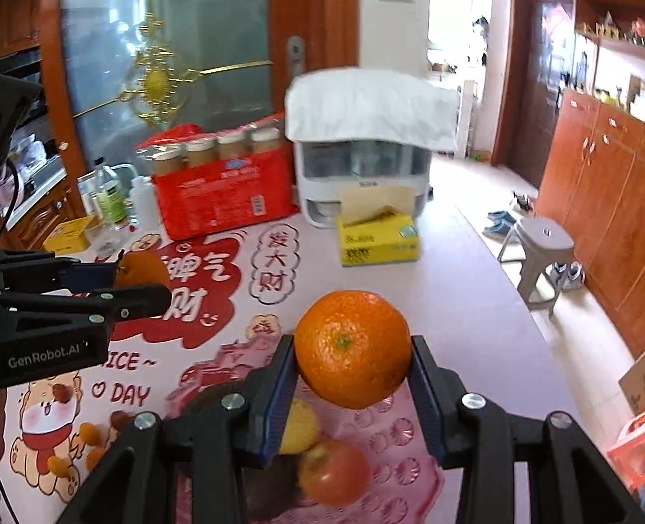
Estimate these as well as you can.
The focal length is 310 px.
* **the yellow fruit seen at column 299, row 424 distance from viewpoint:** 257 mm
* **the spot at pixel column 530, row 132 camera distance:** 2237 mm
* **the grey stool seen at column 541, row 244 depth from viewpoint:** 1035 mm
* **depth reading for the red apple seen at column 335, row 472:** 221 mm
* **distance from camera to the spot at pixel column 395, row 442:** 256 mm
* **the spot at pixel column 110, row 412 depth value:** 313 mm
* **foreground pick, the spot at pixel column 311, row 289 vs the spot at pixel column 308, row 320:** the spot at pixel column 308, row 320
